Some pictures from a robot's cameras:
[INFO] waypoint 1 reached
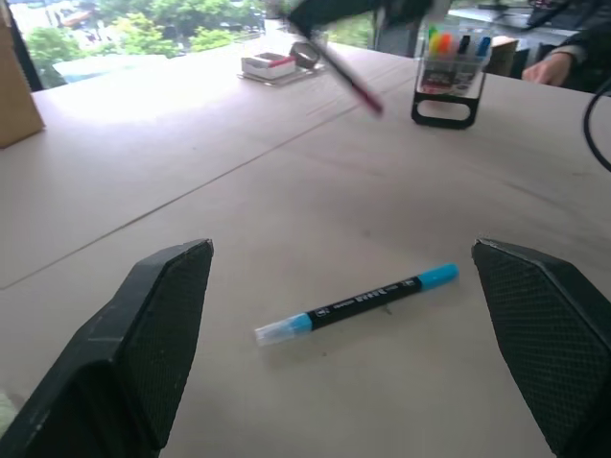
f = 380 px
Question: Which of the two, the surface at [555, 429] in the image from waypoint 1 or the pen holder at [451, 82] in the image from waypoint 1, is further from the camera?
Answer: pen holder at [451, 82] in the image from waypoint 1

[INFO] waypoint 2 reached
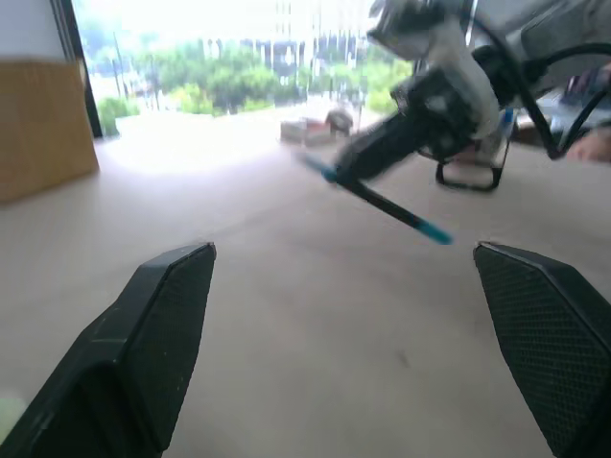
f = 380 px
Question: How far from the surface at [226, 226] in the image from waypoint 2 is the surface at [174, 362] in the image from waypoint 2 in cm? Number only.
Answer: 33.4

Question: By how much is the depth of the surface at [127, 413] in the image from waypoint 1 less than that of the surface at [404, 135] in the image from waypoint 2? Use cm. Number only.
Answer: 20.3

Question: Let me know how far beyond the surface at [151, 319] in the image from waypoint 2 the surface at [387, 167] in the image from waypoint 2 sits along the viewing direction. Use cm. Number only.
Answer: 21.3

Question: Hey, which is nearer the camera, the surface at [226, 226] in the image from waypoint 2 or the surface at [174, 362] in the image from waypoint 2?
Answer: surface at [174, 362] in the image from waypoint 2

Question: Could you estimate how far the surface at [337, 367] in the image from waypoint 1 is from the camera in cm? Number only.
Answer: 21.1

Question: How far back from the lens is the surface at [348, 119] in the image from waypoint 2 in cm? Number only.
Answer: 70.7

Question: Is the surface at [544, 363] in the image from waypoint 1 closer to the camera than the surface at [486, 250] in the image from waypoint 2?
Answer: yes

